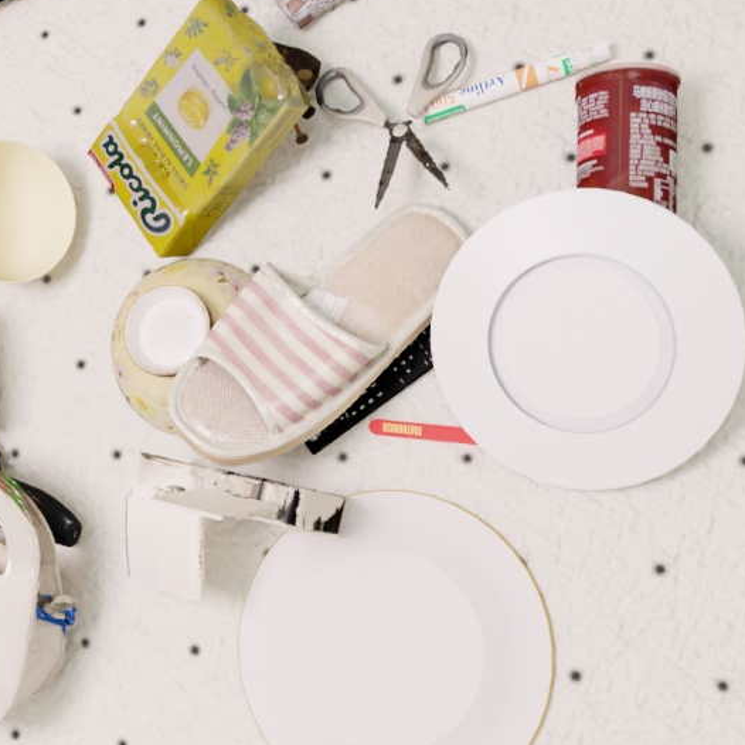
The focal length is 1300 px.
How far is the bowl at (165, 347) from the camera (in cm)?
101.3
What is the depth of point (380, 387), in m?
0.97
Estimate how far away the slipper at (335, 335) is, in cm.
94.5
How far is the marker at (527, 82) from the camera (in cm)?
98.0
